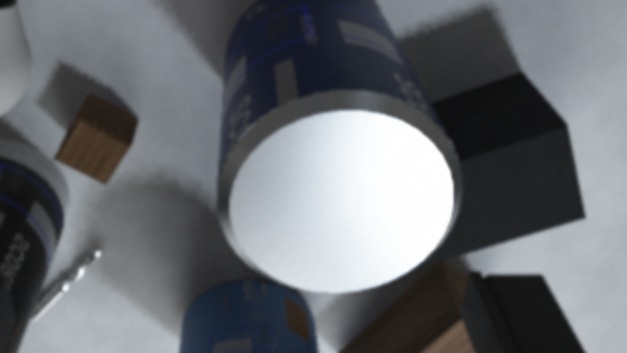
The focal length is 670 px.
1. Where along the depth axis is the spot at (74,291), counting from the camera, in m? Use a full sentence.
In camera coordinates, the spot at (74,291) has a depth of 0.357 m.
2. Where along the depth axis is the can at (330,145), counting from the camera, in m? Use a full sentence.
In camera coordinates, the can at (330,145) has a depth of 0.192 m.
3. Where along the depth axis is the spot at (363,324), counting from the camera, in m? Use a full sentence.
In camera coordinates, the spot at (363,324) has a depth of 0.387 m.
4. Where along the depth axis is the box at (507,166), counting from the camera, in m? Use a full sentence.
In camera coordinates, the box at (507,166) has a depth of 0.275 m.
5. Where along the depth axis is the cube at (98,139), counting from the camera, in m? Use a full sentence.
In camera coordinates, the cube at (98,139) has a depth of 0.279 m.
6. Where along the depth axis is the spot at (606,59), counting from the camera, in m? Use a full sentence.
In camera coordinates, the spot at (606,59) has a depth of 0.309 m.
